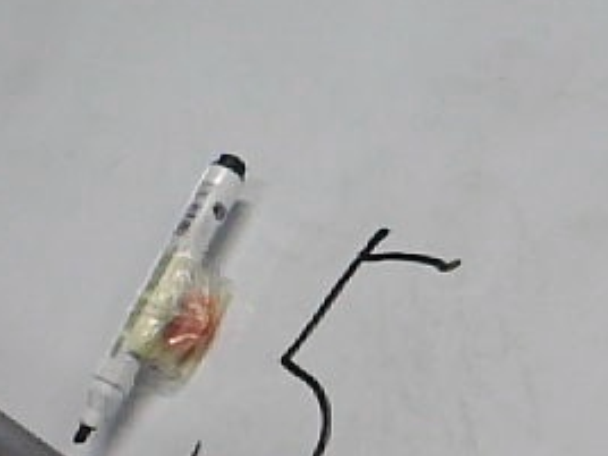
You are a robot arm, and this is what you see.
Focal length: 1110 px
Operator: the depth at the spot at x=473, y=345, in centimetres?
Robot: Maybe 36.9 cm.
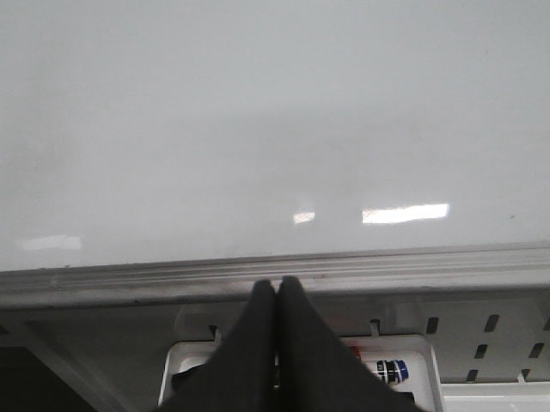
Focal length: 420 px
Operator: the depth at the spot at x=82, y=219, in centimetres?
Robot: Maybe 21.1 cm.
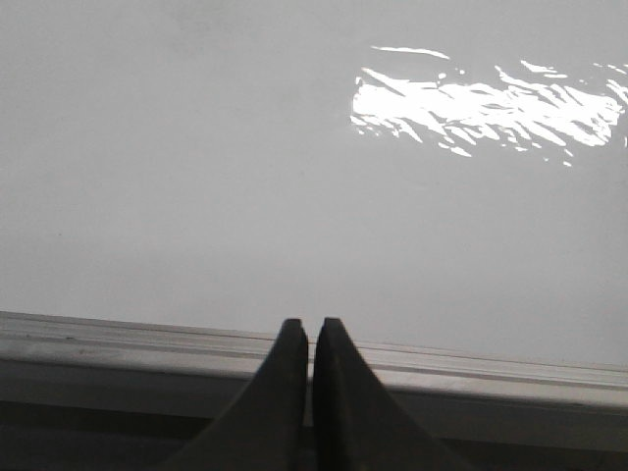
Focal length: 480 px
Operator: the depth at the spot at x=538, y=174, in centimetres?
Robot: Maybe 24.7 cm.
